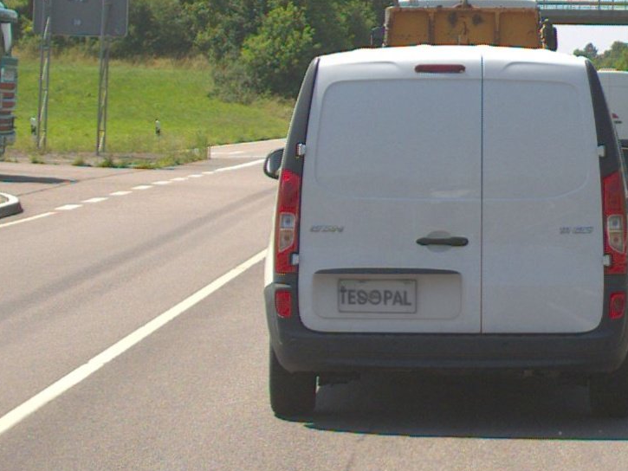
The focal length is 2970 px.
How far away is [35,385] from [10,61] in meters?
38.6

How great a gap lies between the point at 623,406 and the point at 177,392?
111 inches

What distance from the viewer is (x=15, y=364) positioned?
1721 cm

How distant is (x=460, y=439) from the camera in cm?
1347

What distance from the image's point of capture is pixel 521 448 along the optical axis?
43.1 ft

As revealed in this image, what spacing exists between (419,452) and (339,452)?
0.36m

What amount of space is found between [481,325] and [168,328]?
6.76 m

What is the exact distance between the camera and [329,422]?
1402 cm

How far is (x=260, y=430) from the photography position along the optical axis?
13.8 metres

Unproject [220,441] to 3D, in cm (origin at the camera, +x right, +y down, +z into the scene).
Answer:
(-42, 91, 1333)

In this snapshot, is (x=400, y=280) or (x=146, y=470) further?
(x=400, y=280)

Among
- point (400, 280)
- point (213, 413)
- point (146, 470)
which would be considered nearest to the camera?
point (146, 470)

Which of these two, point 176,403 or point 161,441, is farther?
point 176,403

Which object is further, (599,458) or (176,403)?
(176,403)

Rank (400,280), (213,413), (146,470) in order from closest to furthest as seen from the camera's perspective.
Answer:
(146,470) < (400,280) < (213,413)

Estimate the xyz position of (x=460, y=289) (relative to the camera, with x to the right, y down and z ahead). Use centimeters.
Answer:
(66, 24, 1337)

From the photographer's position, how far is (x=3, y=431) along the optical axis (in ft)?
45.4

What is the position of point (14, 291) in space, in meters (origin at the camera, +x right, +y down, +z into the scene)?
(-2.37, 0.44, 23.72)

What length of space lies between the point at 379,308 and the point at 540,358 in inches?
30.0

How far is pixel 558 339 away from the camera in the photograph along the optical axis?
13406 mm

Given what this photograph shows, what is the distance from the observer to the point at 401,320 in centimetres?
1332

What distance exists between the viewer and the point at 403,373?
13440 mm

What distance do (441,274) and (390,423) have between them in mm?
1053
